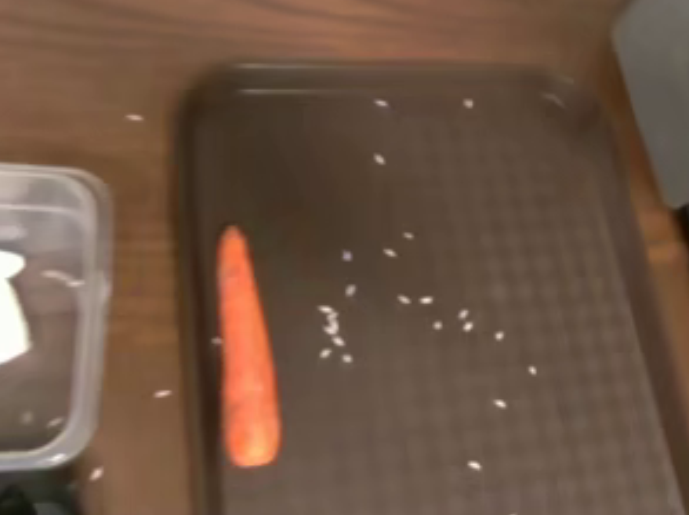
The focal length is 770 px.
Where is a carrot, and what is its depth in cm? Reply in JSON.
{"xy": [250, 391], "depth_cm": 39.7}
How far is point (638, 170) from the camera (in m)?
0.56
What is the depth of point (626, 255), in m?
0.52
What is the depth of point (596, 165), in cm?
54.1
